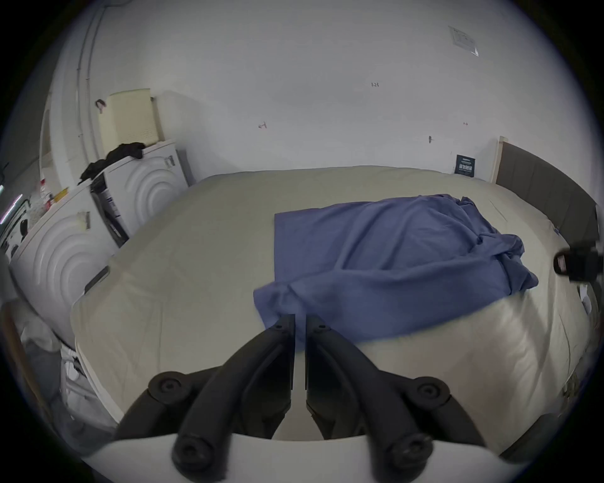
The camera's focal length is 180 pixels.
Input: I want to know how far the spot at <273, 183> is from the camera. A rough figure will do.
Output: The spot at <273, 183> sits about 73 cm away.
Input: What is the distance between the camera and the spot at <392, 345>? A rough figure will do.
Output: The spot at <392, 345> sits about 19 cm away.
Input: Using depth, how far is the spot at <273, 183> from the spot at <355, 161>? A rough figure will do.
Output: My estimate is 53 cm.
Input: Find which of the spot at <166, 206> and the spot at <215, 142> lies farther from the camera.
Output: Farther: the spot at <215, 142>
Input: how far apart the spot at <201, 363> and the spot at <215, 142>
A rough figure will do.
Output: Best guess: 122 cm.
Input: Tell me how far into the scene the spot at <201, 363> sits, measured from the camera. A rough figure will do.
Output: That's 19 cm.
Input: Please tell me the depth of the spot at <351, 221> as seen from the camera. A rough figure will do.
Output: 40 cm, roughly.
